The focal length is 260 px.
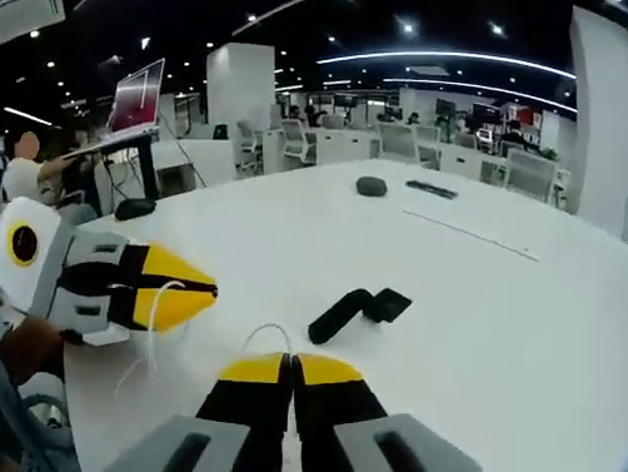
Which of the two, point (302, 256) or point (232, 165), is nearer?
point (302, 256)

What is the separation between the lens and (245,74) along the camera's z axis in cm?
387.3

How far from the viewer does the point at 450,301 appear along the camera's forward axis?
0.860ft

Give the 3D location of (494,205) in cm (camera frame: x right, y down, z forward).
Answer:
(51.2, -8.6, 61.6)

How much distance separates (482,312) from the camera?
0.242m

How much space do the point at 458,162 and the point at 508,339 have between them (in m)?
2.305

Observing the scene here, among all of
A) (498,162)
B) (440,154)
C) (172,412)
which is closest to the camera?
(172,412)

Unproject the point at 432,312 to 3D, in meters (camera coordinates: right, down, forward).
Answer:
(0.124, 0.078, 0.247)

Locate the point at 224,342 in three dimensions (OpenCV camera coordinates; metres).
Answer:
(-0.076, 0.092, 0.205)

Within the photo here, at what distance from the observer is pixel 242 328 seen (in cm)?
22.2

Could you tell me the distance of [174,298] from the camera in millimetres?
139

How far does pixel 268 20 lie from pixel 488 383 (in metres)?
4.793

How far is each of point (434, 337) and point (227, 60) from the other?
4.872 meters

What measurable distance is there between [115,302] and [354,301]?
0.594 ft

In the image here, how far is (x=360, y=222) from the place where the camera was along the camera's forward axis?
46.0 centimetres

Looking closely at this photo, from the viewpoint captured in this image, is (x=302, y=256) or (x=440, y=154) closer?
(x=302, y=256)

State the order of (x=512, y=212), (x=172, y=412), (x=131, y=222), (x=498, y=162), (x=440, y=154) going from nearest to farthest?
(x=172, y=412)
(x=131, y=222)
(x=512, y=212)
(x=498, y=162)
(x=440, y=154)

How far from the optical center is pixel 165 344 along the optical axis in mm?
192

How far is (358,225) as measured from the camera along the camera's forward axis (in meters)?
0.446

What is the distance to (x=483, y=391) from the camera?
0.154 meters

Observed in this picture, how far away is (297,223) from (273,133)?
3.402 metres

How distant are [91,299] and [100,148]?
0.682 metres

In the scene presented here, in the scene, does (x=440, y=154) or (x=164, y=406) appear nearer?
(x=164, y=406)
